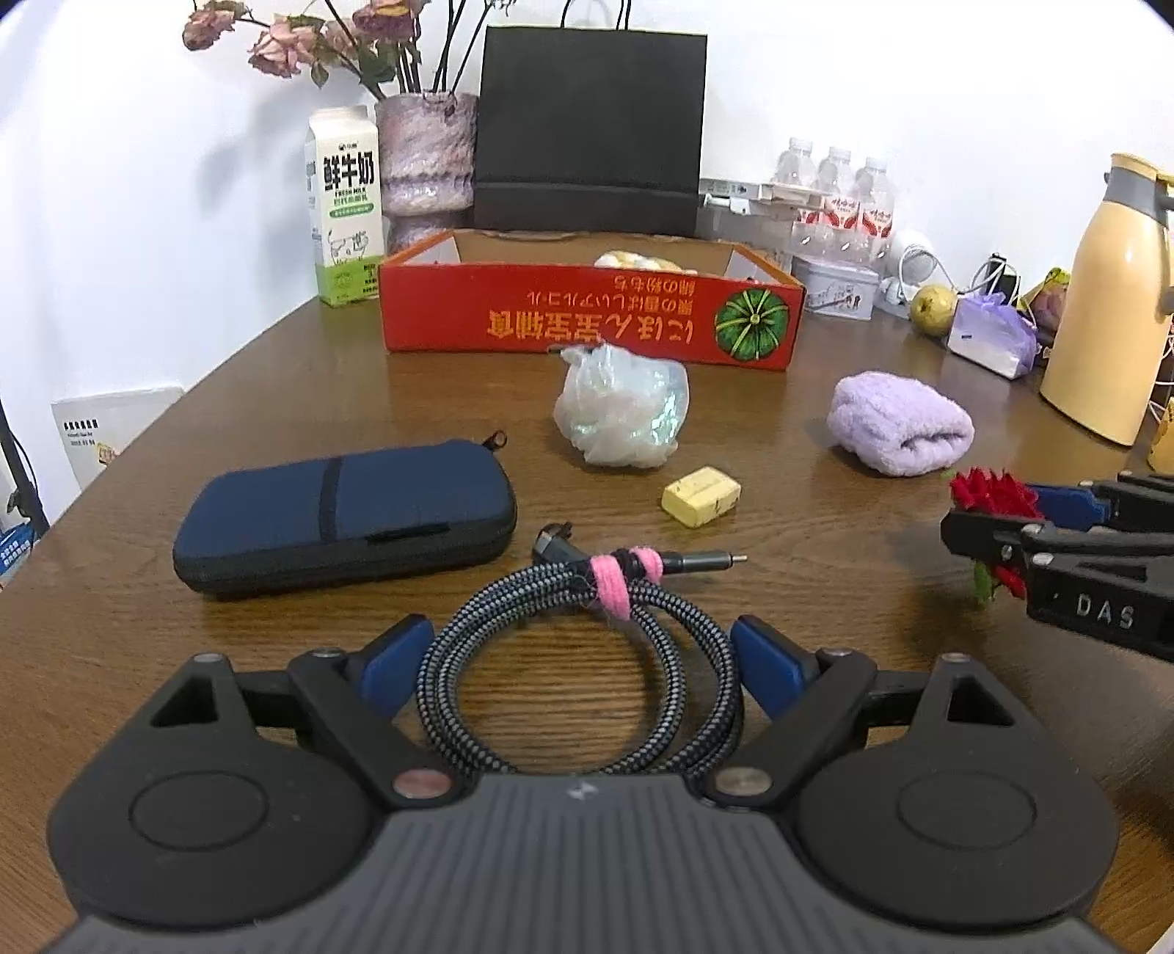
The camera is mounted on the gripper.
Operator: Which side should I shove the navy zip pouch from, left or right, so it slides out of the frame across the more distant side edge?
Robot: left
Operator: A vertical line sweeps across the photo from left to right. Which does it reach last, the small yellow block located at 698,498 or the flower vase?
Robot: the small yellow block
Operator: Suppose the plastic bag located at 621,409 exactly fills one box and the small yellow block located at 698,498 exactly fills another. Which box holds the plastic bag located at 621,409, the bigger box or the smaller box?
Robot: the bigger box
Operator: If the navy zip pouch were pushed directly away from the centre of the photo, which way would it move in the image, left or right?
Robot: left
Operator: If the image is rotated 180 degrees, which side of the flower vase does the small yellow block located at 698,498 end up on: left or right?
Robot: left
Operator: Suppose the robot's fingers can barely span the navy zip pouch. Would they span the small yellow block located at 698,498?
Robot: yes
